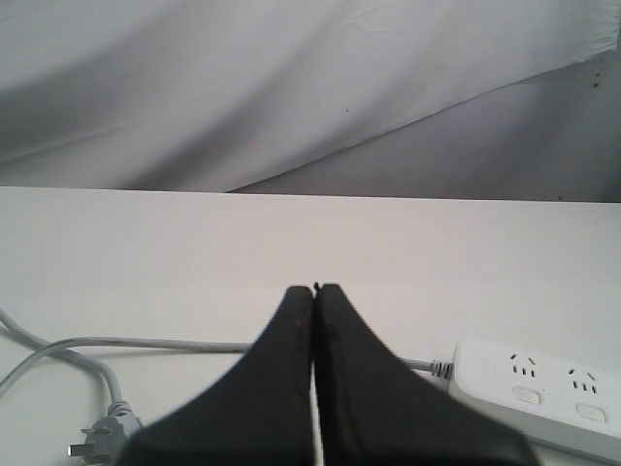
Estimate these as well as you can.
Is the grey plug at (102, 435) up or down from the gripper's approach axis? It's down in the gripper's frame.
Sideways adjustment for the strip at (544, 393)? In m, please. Looks like 0.165 m right.
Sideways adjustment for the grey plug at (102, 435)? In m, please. Looks like 0.123 m left.
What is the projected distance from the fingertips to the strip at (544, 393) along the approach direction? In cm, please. 17.4 cm along the approach axis.
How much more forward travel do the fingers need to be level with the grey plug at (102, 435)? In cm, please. 11.8 cm or so.
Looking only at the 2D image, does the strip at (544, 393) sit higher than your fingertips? No.
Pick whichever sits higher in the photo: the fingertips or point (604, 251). Point (604, 251) is higher in the photo.
